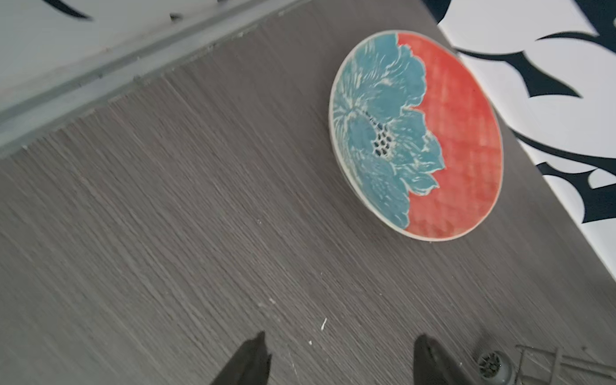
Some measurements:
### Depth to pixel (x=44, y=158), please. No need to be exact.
It's 23 centimeters away.

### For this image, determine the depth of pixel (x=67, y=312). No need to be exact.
It's 21 centimeters away.

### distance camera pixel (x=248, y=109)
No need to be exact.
I'd say 29 centimeters.

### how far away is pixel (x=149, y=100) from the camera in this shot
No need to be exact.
26 centimeters, roughly.

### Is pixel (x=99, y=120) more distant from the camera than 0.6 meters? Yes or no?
no

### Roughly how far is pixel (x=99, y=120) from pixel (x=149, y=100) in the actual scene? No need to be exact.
Somewhere around 4 centimeters.

